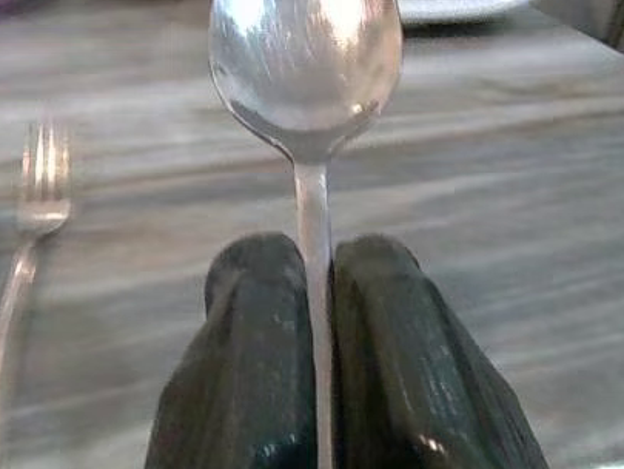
Query: How far away from the viewer does the spoon sit?
Result: approx. 0.121 m
Query: Which is at a greater distance from the camera, the surface at (176, 403) or the surface at (59, 176)?
Result: the surface at (59, 176)
Query: depth of the surface at (20, 283)
Result: approx. 0.231 m
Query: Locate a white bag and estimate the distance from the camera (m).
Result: This photo doesn't show any white bag.
